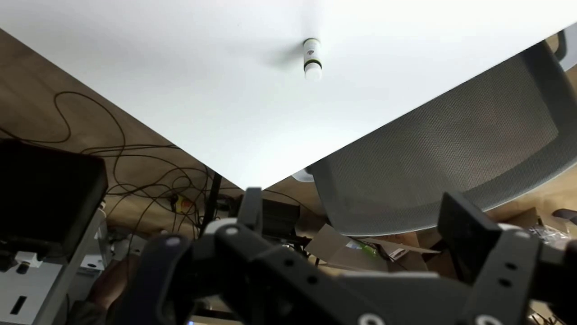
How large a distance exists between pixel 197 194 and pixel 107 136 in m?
0.572

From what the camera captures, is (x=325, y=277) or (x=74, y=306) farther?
(x=74, y=306)

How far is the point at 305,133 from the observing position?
0.600 m

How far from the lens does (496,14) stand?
1.440 feet

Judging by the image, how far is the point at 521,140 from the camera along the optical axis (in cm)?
57.9

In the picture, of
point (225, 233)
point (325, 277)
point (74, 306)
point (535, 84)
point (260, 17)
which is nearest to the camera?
point (325, 277)

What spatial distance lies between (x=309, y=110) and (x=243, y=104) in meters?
0.111

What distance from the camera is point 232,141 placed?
618 millimetres

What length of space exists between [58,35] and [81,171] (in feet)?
4.643

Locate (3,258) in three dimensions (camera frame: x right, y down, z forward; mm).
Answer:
(-1222, 403, 1414)

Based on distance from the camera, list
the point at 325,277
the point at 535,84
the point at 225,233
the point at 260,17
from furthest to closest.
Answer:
the point at 535,84 > the point at 260,17 > the point at 225,233 > the point at 325,277

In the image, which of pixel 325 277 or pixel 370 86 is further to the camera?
pixel 370 86

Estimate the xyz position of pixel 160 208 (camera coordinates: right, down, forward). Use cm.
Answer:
(-82.3, 27.8, 209.5)

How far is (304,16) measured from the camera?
44.5cm

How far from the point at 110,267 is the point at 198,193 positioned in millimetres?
727

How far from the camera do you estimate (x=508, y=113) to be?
59.4cm

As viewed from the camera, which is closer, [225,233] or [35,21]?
[225,233]

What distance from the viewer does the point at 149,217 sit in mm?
2172

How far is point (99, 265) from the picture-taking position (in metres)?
2.322

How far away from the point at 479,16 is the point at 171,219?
2.098 metres

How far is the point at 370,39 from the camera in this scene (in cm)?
46.7

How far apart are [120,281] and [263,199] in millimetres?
963

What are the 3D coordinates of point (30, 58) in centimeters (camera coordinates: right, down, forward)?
(-104.8, -42.6, 133.9)
